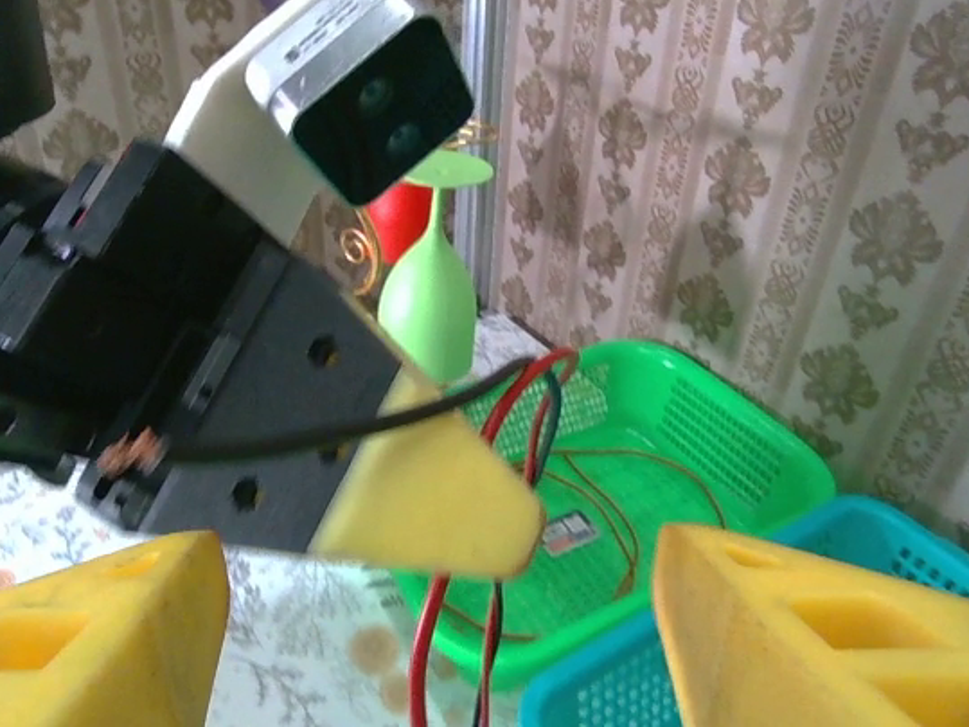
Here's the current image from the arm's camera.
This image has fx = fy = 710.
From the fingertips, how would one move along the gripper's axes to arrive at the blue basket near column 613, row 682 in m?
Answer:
right: 0.115 m / down: 0.336 m / forward: 0.224 m
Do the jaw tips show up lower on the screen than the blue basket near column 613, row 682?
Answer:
no
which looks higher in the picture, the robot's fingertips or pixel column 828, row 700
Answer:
the robot's fingertips
